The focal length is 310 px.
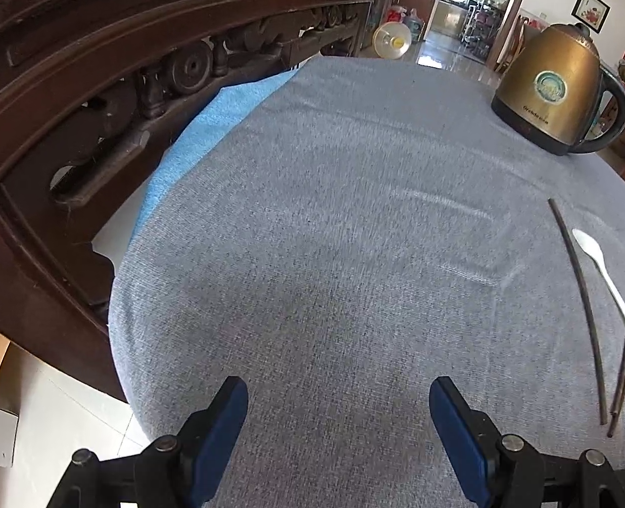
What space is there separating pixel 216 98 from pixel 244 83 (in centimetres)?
7.2

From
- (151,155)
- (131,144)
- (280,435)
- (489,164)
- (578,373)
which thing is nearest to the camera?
(280,435)

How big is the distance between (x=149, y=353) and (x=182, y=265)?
54 mm

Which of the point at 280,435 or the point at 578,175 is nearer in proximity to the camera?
the point at 280,435

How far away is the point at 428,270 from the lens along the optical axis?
0.194 m

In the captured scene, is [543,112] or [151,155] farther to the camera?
[543,112]

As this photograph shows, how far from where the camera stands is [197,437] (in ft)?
0.230

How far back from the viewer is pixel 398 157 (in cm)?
26.9

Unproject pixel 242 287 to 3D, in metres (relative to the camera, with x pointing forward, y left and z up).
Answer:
(0.172, 0.040, -0.018)

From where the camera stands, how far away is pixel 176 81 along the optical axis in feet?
0.796

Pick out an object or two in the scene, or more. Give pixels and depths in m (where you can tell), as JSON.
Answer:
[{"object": "single dark chopstick", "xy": [589, 318], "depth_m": 0.184}, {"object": "grey tablecloth", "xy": [337, 237], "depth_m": 0.201}, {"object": "bronze electric kettle", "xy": [554, 91], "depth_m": 0.300}, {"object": "carved dark wooden sideboard", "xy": [84, 106]}, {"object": "white spoon", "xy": [605, 278]}]

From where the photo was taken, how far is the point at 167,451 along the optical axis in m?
0.063

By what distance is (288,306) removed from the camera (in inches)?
6.65

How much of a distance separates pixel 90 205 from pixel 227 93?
0.188m

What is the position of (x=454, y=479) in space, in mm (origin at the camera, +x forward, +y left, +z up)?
(115, -72, -114)

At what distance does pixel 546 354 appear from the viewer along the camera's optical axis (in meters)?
0.162

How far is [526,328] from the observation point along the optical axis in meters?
0.173

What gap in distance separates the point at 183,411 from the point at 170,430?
1.3cm
